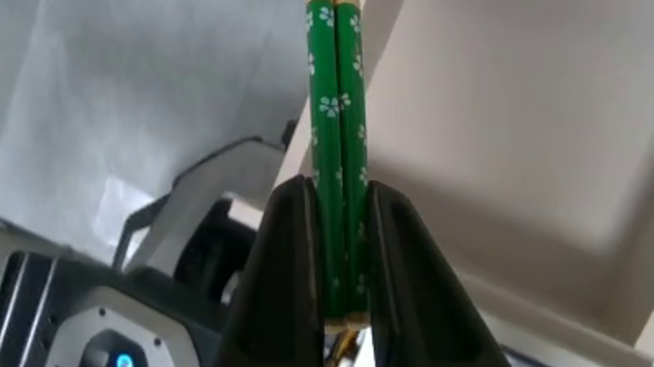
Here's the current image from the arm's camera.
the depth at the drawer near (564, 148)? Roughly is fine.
60 cm, roughly.
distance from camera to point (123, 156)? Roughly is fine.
Maybe 116 cm.
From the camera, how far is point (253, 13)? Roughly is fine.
Its depth is about 106 cm.
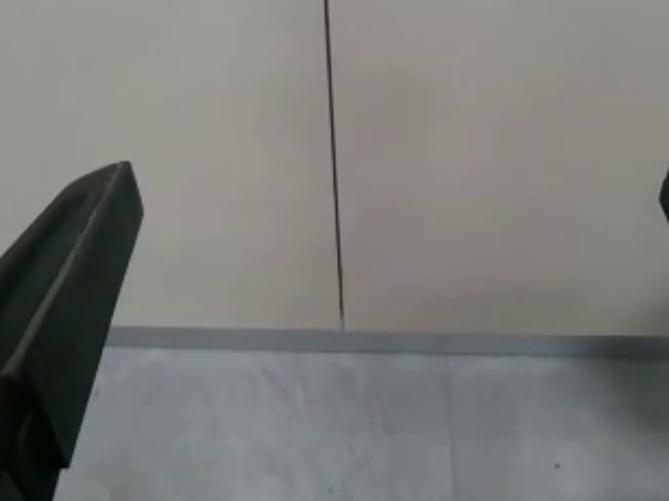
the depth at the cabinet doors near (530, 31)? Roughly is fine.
50 cm, roughly.
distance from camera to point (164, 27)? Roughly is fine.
Maybe 51 cm.
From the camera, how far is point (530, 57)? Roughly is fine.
Its depth is about 52 cm.
